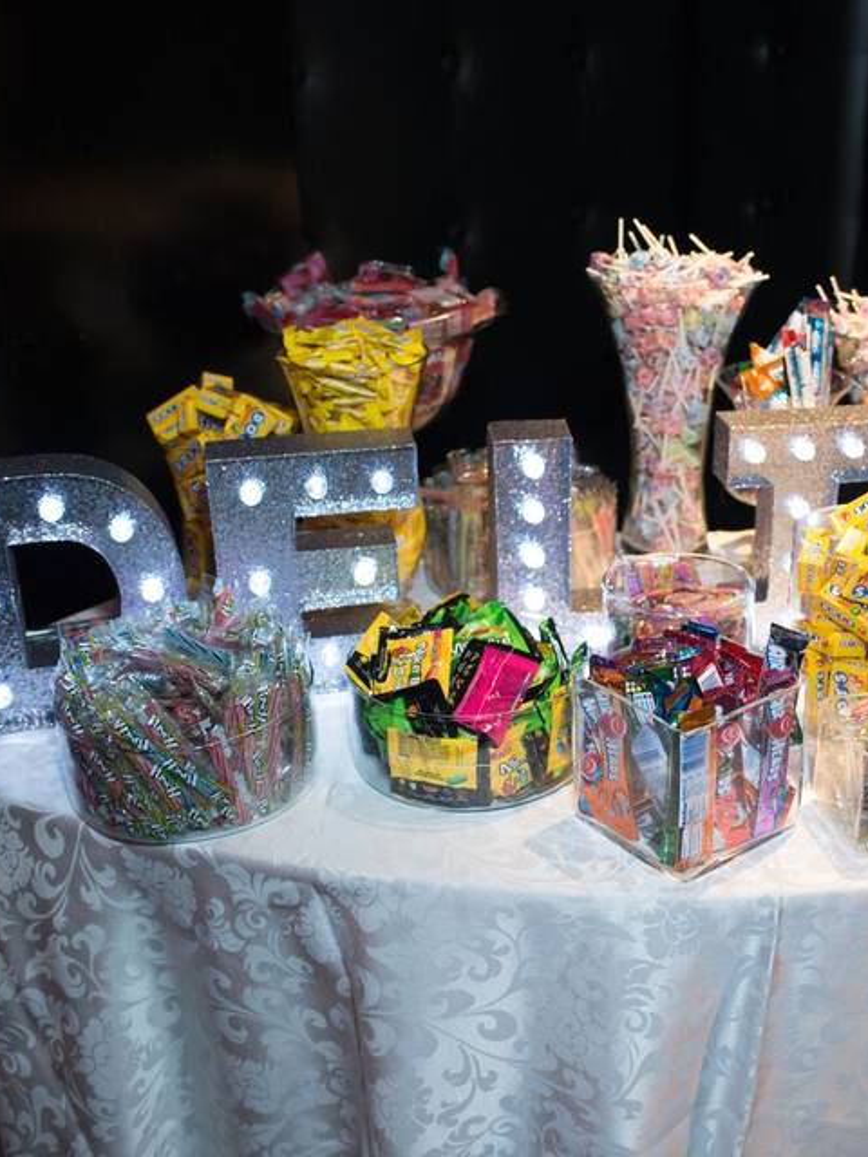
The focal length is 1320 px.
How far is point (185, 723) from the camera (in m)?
1.152
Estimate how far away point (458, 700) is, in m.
1.181
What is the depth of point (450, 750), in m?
1.186
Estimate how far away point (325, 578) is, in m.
1.367
